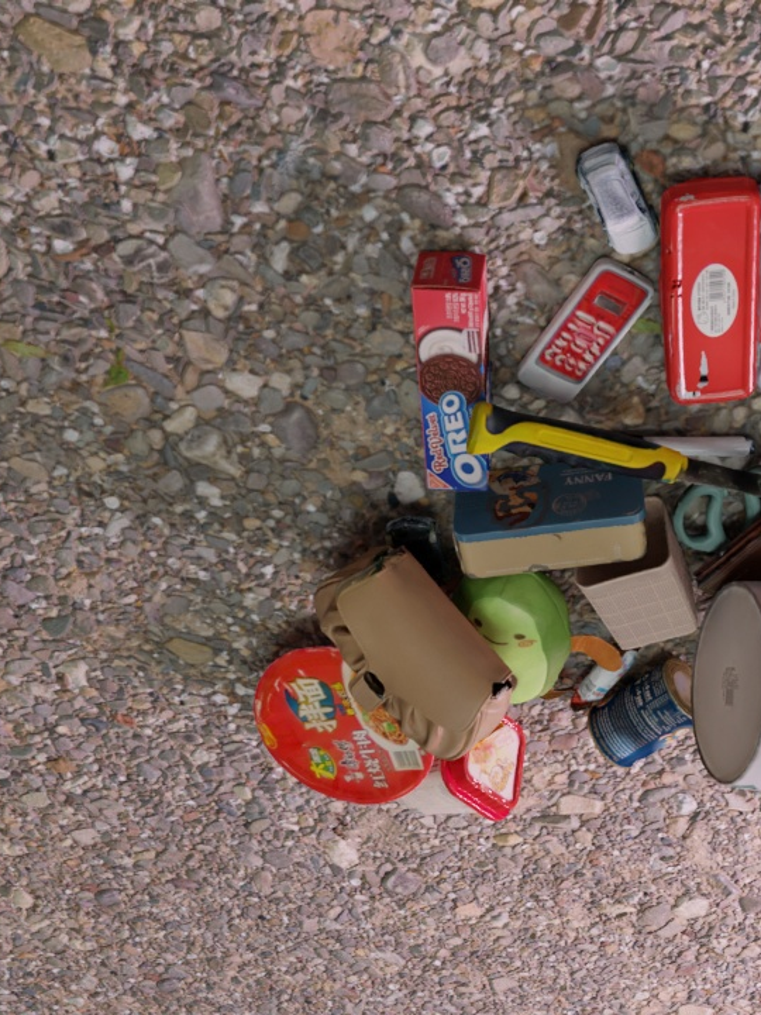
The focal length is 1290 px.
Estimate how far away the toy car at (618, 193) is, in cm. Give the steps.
Opposite edges: (591, 146), (642, 255)
Real size ≈ 9.0 cm
Size in the image = sqrt((642 - 591)^2 + (255 - 146)^2) = 120 px
Distance from the camera = focal length * real size / size in the image = 1290 * 9.0 / 120 = 96.8 cm
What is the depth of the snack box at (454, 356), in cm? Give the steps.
Opposite edges: (449, 250), (449, 490)
Real size ≈ 19.6 cm
Size in the image = 490 - 250 = 240 px
Distance from the camera = focal length * real size / size in the image = 1290 * 19.6 / 240 = 105.4 cm
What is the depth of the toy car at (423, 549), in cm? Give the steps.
Opposite edges: (385, 524), (450, 575)
Real size ≈ 7.6 cm
Size in the image = sqrt((450 - 385)^2 + (575 - 524)^2) = 83 px
Distance from the camera = focal length * real size / size in the image = 1290 * 7.6 / 83 = 118.1 cm
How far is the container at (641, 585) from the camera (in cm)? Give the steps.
Opposite edges: (645, 499), (693, 633)
Real size ≈ 13.2 cm
Size in the image = sqrt((693 - 645)^2 + (633 - 499)^2) = 142 px
Distance from the camera = focal length * real size / size in the image = 1290 * 13.2 / 142 = 119.9 cm
